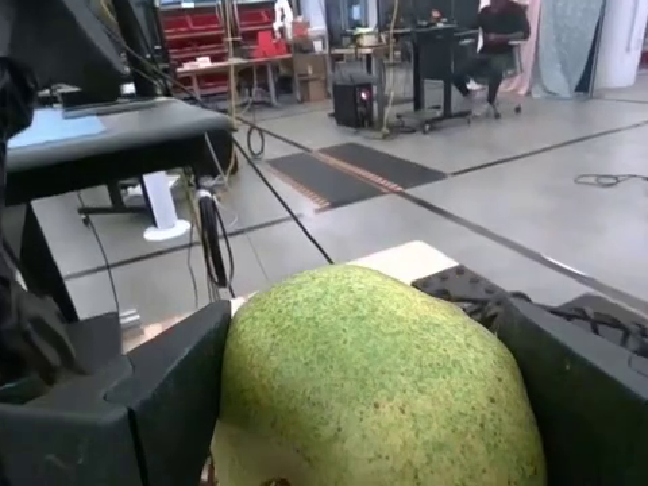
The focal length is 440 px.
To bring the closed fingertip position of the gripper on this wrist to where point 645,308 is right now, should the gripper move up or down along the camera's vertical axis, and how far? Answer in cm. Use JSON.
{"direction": "down", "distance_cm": 24.3}

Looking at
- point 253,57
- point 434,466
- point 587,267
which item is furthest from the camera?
point 253,57

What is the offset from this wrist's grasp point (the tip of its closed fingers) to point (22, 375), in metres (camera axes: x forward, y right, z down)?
(0.109, -0.163, 0.049)

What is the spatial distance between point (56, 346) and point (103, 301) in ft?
6.669

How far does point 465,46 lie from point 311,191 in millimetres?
2369

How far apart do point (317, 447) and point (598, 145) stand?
427.2 centimetres

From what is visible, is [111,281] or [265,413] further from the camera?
[111,281]

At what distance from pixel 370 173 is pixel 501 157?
1063 mm

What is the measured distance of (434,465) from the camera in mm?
71

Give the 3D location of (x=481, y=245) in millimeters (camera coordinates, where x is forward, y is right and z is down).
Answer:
(2314, 825, 11)

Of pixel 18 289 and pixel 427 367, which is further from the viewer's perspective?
pixel 18 289

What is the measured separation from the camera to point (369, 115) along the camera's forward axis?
4.601 meters

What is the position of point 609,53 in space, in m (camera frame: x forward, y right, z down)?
(4.809, 3.122, -2.076)

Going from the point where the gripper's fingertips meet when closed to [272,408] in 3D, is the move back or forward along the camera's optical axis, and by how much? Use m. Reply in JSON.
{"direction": "back", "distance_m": 0.028}

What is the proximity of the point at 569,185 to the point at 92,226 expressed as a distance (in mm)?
3189

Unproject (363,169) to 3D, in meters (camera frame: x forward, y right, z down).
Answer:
(3.558, 0.319, -0.595)

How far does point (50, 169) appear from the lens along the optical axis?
579mm

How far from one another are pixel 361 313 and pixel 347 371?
1.3 centimetres

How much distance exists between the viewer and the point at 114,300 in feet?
6.737

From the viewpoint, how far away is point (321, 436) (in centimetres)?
7.5

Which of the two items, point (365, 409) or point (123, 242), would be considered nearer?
point (365, 409)

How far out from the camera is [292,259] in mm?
2346

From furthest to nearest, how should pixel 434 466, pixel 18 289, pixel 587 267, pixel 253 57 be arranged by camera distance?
1. pixel 253 57
2. pixel 587 267
3. pixel 18 289
4. pixel 434 466

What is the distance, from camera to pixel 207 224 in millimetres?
1084

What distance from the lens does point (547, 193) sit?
283.6 centimetres

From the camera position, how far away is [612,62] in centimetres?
484.3

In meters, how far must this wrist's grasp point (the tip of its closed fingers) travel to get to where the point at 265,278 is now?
2.101
